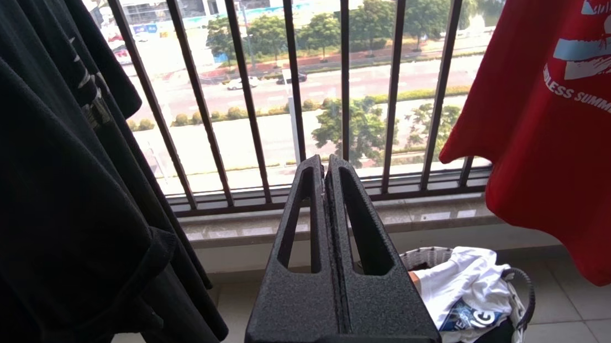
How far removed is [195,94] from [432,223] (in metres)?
0.85

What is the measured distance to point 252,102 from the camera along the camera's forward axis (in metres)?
1.02

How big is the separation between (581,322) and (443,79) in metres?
0.91

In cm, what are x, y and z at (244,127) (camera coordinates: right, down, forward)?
(-18.6, -13.5, 108.3)

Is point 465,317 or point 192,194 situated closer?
point 465,317

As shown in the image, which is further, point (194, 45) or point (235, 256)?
point (235, 256)

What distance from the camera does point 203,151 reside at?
44.92 inches

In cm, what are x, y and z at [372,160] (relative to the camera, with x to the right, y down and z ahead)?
(21.7, -3.5, 118.1)

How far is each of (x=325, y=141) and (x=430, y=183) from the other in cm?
39.0

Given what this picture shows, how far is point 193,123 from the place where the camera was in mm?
1073

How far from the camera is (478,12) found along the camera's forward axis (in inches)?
35.48

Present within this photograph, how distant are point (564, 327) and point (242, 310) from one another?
107.0 centimetres

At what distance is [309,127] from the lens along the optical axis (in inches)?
43.08

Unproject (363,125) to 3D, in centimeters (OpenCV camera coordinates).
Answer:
(17.3, -13.9, 109.1)

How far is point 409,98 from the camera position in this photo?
3.409ft

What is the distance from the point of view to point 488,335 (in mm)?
837

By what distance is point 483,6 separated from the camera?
0.89 meters

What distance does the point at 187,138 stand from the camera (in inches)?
43.69

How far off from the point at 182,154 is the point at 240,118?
243 mm

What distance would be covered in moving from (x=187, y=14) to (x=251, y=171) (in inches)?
20.29
